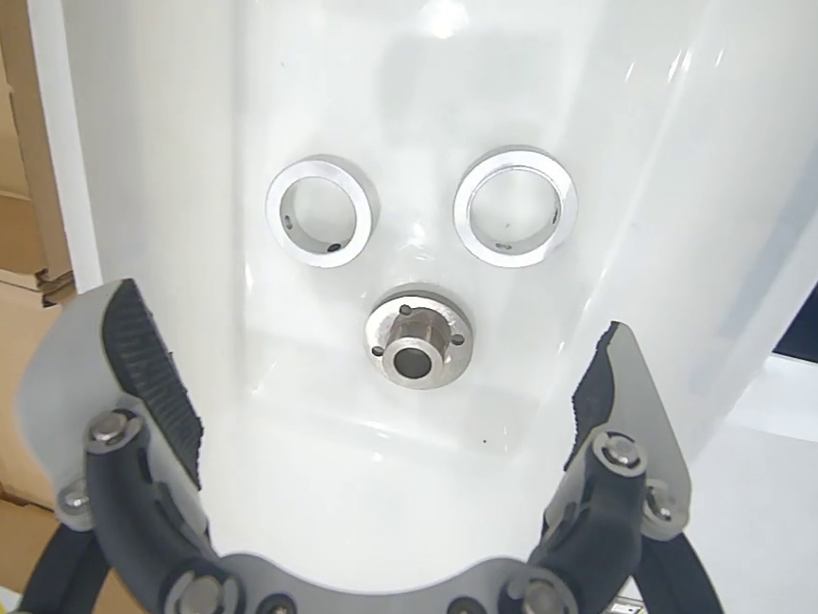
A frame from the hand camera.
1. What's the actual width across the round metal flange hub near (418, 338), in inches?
I'd say 2.1 inches.
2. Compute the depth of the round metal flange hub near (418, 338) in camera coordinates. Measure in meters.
Maybe 0.210 meters.
